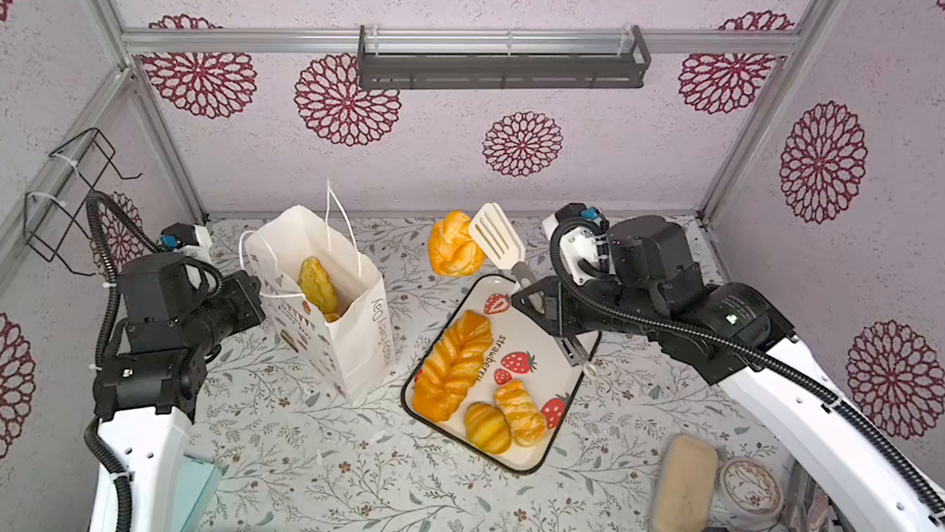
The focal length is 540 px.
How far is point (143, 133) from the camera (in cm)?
106.0
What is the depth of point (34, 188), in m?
0.754
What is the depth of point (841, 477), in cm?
42.0
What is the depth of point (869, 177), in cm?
83.8
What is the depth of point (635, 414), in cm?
93.7
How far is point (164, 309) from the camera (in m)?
0.522
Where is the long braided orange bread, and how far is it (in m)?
(448, 374), 0.955 m
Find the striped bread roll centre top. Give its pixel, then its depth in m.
(318, 290), 0.955 m
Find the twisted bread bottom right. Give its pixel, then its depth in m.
(527, 425), 0.882 m
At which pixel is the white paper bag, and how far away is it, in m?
(311, 275), 0.963 m
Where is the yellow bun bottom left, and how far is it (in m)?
(487, 427), 0.872 m
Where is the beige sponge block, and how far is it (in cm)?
(683, 498), 80.4 cm
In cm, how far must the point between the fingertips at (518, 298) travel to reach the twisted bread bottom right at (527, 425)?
29.5
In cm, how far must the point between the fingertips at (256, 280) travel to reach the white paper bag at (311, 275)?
21.9
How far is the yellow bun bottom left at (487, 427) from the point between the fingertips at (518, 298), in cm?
28.7
